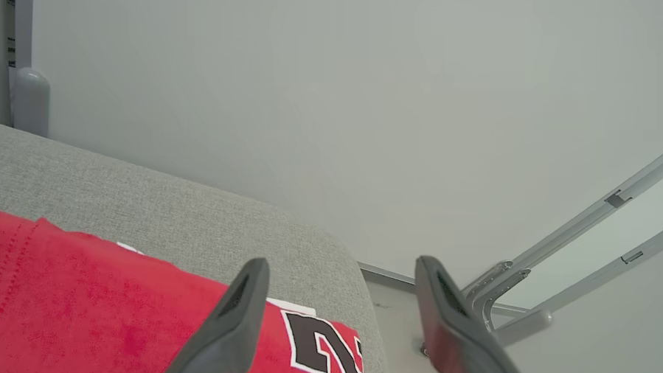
Can you tell me which is farther away, the surface at (613, 114) or the surface at (197, 242)? -> The surface at (613, 114).
What's the range from the camera to the surface at (178, 245)? -> About 26.2 centimetres.
So how far away from us is the surface at (544, 68) in this picture? -> About 53.9 centimetres.
Estimate the camera's range to the surface at (299, 53). -> About 50.7 centimetres.
Between the surface at (407, 106) and the surface at (136, 14), which is further from where the shot was taken? -> The surface at (407, 106).
Next, the distance between the surface at (613, 114) and the surface at (136, 14). -> About 69.9 centimetres.
Determine the distance from the surface at (407, 106) to the surface at (299, 53). -> About 17.6 centimetres.
